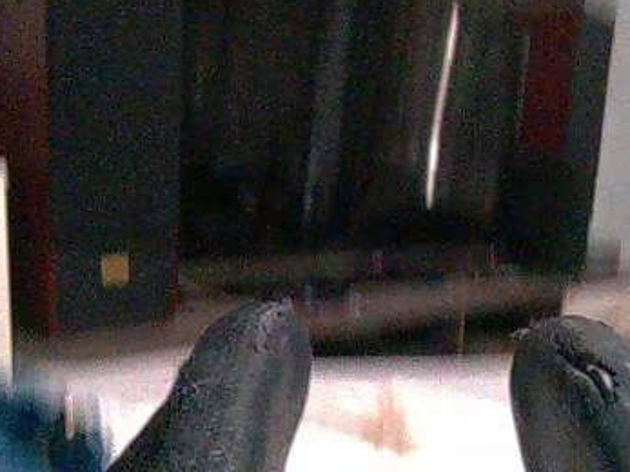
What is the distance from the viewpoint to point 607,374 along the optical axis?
75 mm

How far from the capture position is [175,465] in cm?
6.5

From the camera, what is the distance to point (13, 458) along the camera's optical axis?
0.810 feet

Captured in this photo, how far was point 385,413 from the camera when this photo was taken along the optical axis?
0.466 m

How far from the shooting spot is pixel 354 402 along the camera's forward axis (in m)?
0.483

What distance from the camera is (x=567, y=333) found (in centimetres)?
8.4

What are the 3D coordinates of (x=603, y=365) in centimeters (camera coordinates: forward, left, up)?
(7.6, -3.1, -1.4)

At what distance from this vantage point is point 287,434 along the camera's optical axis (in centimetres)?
8.5

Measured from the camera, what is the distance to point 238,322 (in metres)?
0.089

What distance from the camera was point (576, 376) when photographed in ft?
0.253
